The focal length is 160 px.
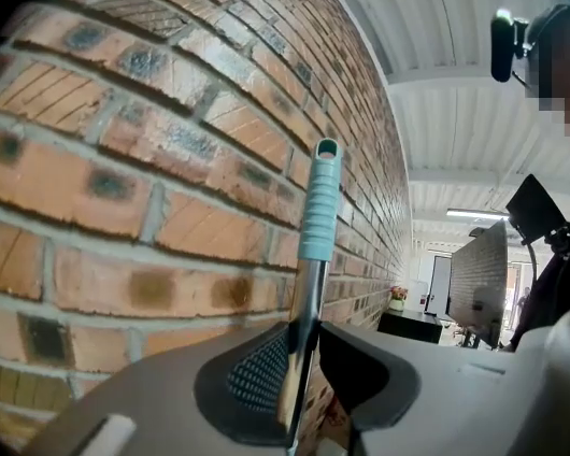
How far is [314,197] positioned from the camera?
114 mm

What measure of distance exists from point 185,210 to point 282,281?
152mm

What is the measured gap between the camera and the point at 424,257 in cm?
418.3

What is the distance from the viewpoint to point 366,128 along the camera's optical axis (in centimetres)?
46.5

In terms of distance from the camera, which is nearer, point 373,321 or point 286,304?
point 286,304

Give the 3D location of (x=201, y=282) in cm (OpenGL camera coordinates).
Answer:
(-8.2, -5.1, -14.5)

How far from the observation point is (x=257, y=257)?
19.2 cm

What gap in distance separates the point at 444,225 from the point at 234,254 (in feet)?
17.241

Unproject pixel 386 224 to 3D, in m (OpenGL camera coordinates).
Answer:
(0.509, 0.026, -0.726)

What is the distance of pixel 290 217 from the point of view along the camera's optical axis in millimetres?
230

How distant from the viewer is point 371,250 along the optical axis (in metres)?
0.548

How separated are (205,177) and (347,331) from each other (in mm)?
168

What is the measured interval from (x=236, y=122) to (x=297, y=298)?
185mm

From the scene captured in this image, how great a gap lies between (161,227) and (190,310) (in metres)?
0.081

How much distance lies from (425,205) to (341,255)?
3.882 m

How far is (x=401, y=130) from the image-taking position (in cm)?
151.0

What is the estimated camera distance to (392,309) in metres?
0.997

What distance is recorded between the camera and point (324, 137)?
0.284 metres

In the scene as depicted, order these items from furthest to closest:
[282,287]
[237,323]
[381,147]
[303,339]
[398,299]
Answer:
[398,299]
[381,147]
[282,287]
[237,323]
[303,339]

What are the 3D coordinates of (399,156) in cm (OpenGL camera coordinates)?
(93.9, 62.5, -112.2)

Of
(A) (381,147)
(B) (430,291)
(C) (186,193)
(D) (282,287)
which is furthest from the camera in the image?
(B) (430,291)

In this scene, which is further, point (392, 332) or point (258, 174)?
point (392, 332)

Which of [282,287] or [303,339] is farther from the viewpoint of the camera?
[282,287]
